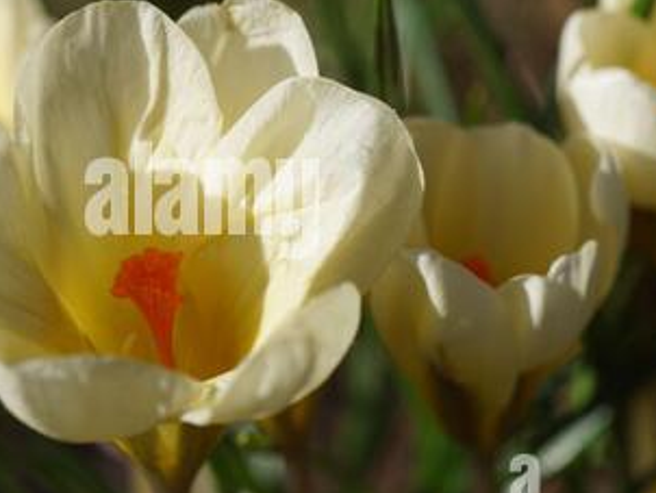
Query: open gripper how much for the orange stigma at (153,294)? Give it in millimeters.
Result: Close to 6 millimeters.
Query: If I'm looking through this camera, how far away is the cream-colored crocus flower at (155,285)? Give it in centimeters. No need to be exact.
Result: That's 25 centimeters.
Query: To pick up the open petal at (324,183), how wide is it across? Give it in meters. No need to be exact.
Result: Just about 0.02 meters.
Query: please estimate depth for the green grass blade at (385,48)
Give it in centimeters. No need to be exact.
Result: The depth is 27 centimeters.
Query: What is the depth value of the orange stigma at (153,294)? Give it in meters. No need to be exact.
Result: Close to 0.25 meters.
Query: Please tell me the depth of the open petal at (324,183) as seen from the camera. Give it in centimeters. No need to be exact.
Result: The camera is 24 centimeters from the open petal at (324,183).
